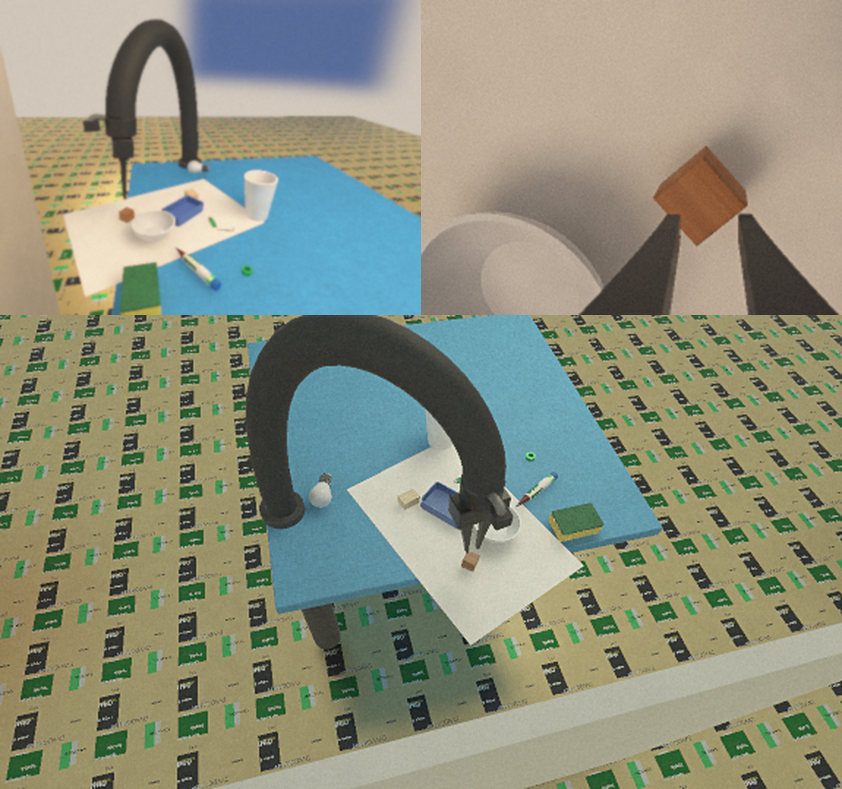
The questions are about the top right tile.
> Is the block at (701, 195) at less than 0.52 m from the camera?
Yes
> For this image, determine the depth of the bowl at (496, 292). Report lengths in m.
0.258 m
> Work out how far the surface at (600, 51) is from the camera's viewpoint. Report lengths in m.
0.230 m
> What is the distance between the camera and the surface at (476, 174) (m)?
0.252 m
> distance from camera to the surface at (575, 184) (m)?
0.244 m
